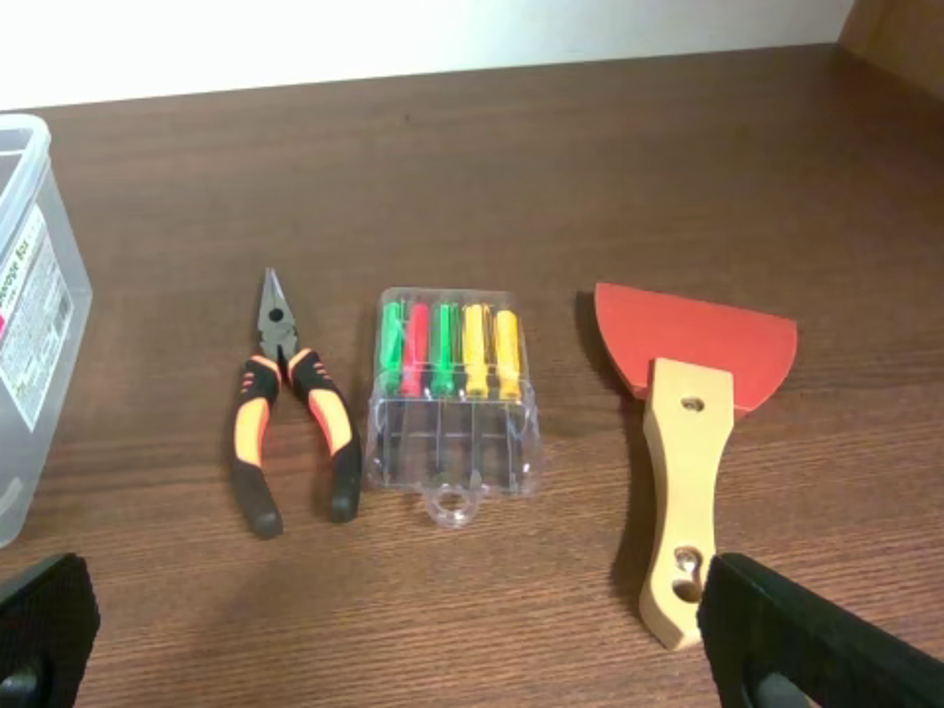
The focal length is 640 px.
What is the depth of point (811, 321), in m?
0.341
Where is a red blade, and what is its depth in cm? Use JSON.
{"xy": [655, 325], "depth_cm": 32.0}
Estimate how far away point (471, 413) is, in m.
0.293
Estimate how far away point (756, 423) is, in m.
0.291
